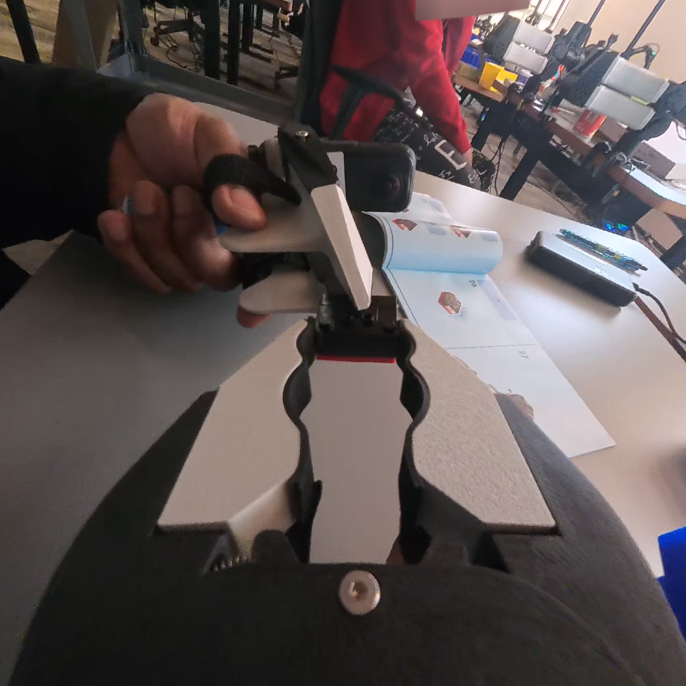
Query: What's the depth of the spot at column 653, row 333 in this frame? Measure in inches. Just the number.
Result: 15.1
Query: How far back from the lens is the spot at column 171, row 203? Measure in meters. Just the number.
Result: 0.194
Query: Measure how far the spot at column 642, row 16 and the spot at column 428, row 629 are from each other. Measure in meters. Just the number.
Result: 5.256
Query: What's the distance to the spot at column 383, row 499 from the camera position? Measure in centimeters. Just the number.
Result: 17.6
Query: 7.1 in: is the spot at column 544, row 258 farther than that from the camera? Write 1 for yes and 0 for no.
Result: 1
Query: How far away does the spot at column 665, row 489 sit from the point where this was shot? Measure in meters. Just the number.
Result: 0.230
